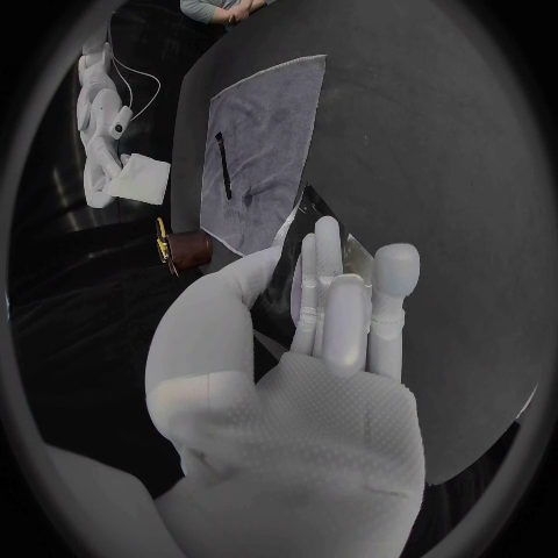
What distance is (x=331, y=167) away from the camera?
0.565 ft

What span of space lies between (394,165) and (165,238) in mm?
464

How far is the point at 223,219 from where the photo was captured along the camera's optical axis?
33.1 cm

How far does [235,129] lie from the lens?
0.844 feet

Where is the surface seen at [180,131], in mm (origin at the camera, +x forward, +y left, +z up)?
(441, 395, 463)

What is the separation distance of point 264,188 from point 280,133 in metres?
0.08

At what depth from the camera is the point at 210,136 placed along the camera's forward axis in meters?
0.31

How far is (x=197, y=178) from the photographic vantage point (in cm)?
39.2

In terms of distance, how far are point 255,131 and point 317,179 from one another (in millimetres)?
146

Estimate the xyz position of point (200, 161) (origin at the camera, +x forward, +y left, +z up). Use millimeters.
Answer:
(363, 227, 266)

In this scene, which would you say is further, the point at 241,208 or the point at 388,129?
the point at 241,208

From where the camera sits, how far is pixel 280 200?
0.750ft

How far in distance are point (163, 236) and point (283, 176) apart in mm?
326

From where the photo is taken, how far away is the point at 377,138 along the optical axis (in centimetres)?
13.0

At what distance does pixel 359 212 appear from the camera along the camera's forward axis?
0.538 feet

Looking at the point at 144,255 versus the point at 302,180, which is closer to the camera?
the point at 302,180

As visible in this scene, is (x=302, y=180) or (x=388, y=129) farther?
(x=302, y=180)

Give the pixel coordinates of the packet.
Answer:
(291,259)
